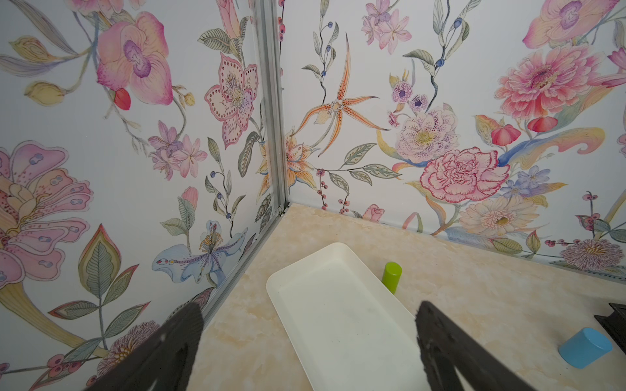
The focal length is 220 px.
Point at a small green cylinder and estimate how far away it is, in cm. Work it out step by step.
Position in the image: (392, 273)
Edge pixels: (387, 287), (395, 262)
Span in the image = √((395 - 387)² + (287 - 262)²) = 26 px
Real span ≈ 4.7 cm
Depth = focal length × real span / span in the image = 220 × 4.7 / 26 = 39.8 cm
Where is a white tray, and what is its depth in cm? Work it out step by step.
Position in the image: (349, 325)
Edge pixels: (297, 355), (403, 306)
Span in the image = √((403 - 297)² + (355 - 306)²) = 117 px
Real span ≈ 18.9 cm
Depth = focal length × real span / span in the image = 220 × 18.9 / 117 = 35.5 cm
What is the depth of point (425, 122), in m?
0.46
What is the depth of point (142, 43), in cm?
26.4
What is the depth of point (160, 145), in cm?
30.8
